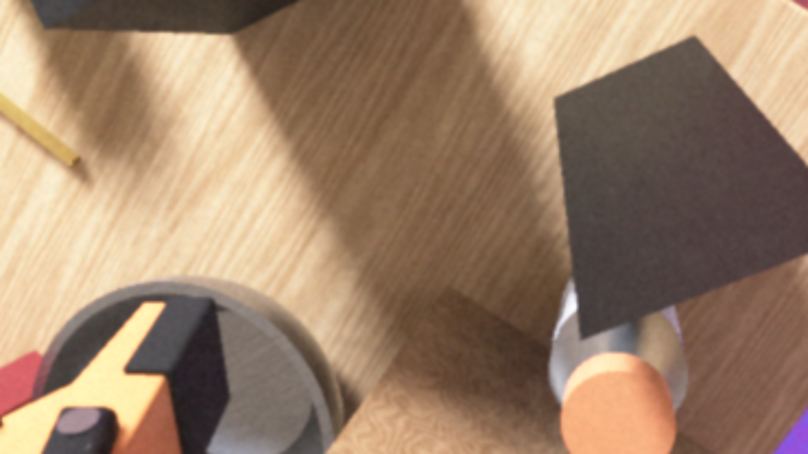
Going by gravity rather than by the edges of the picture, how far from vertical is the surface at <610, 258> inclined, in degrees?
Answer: Approx. 15°
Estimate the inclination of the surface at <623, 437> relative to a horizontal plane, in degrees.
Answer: Approx. 0°
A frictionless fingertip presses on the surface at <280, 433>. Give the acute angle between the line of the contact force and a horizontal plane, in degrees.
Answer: Approx. 90°
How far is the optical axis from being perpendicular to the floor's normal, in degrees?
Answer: Approx. 71°
